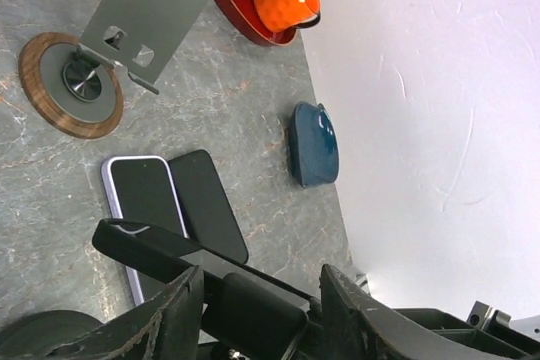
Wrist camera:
What's the along-axis gap between the gripper tips and the phone located at x=146, y=192 in centimetres? A rough figure will do. Number only.
19

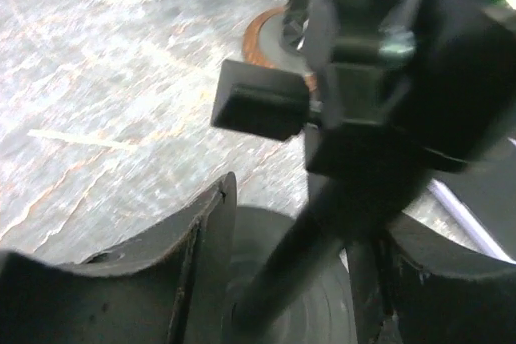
What's the along-axis gap between the gripper tips and the phone located at x=514, y=198 in centimetres? A rough figure will do. Number only.
5

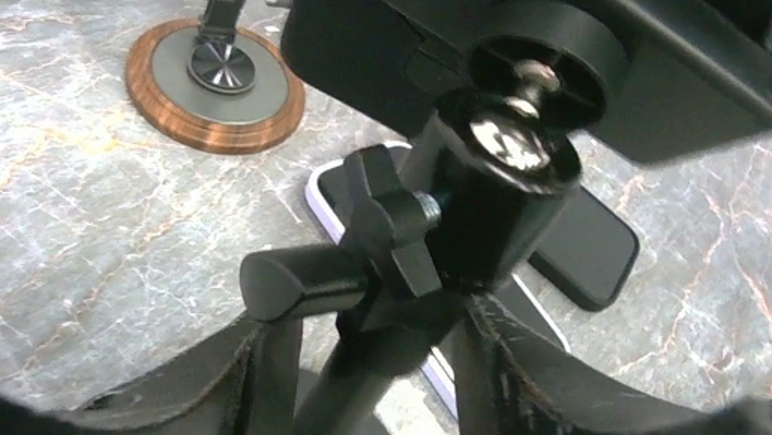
What's the along-axis gap between the gripper tips and the flat dark slab located at x=588, y=255 in centimetres? A rough figure will do. Number only.
12

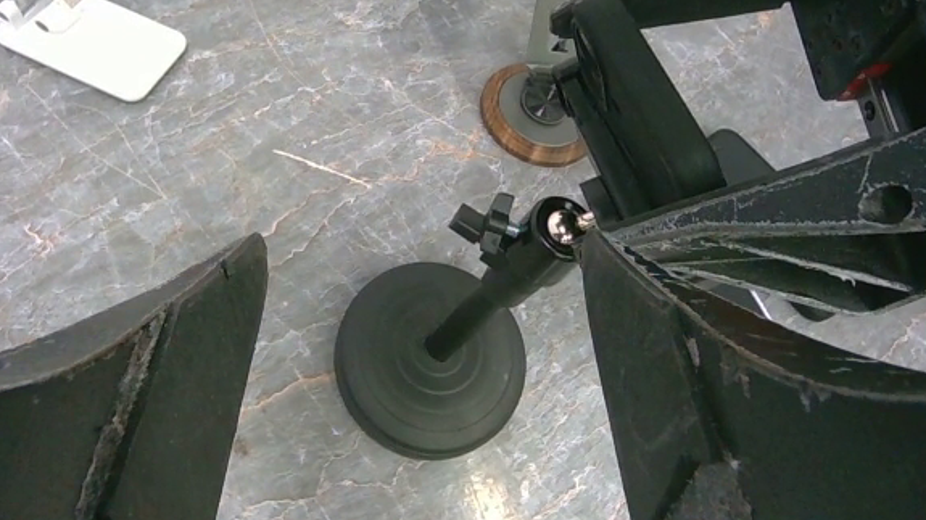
What's the along-axis gap between the gripper tips and the phone stand located at x=430, y=358 in centimetres? A rough figure will do. Number only.
6

